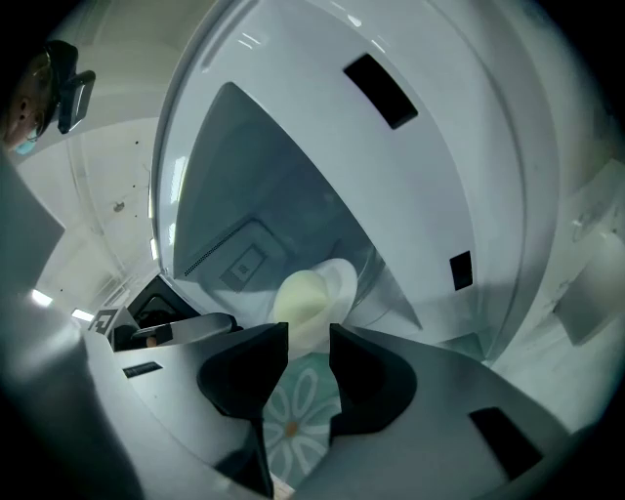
Comparing the surface at (371, 335) and the surface at (431, 249), the smaller distance from the camera belongs to the surface at (431, 249).
The camera is separated from the surface at (186, 308) by 20 cm.
The surface at (297, 195) appears at a camera distance of 33 cm.
The surface at (186, 308) and the surface at (431, 249) sit about 32 cm from each other.
The surface at (365, 271) has a depth from the camera of 17 cm.
Of the surface at (228, 233) and the surface at (421, 272), the one in front from the camera's view is the surface at (421, 272).
